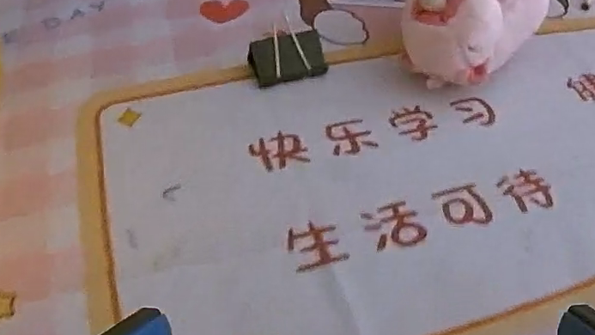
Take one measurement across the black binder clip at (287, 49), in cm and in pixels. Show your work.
Real size ≈ 4.5 cm
Opposite edges: (247, 60), (320, 41)
Size in pixels = √((320 − 247)² + (60 − 41)²) = 75 px
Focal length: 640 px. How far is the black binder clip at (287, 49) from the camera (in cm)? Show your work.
Depth = focal length × real size ÷ size in pixels = 640 × 4.5 ÷ 75 = 38.4 cm
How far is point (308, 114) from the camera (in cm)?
34.7
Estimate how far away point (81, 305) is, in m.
0.24
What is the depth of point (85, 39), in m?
0.39
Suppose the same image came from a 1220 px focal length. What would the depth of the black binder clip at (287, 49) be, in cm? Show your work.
Depth = focal length × real size ÷ size in pixels = 1220 × 4.5 ÷ 75 = 73.2 cm
